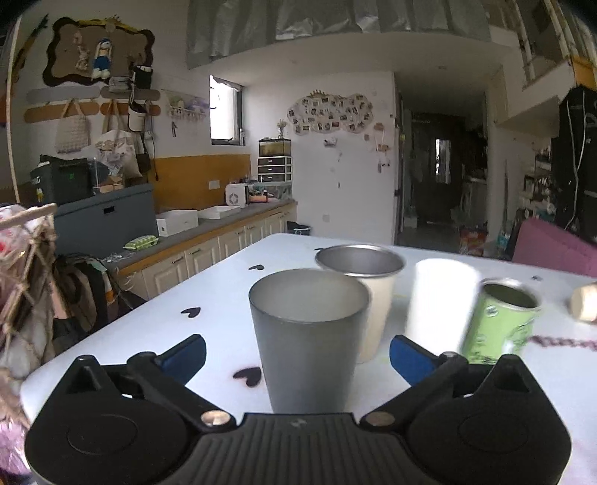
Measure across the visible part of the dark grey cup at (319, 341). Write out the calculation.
Actual size ≈ 6.4 cm
Opposite edges: (256, 341), (360, 341)
Apparent size = 360 - 256 = 104 px
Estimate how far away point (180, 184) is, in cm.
209.8
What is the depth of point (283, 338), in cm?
14.8
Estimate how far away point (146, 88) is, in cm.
151.5
